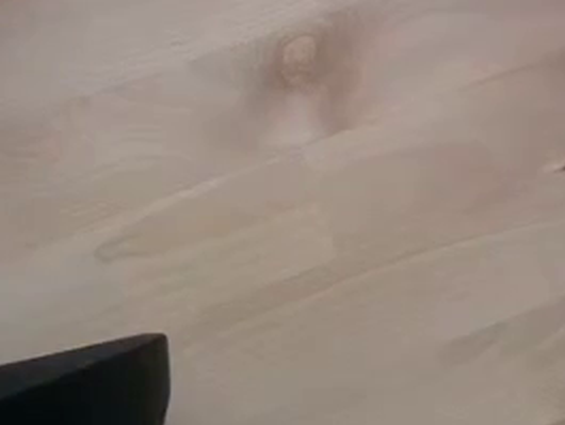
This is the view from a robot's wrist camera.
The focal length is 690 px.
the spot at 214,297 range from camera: 26 cm
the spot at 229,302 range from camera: 26 cm
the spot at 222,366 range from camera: 26 cm
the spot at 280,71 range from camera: 27 cm
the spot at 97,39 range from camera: 26 cm
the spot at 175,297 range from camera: 26 cm
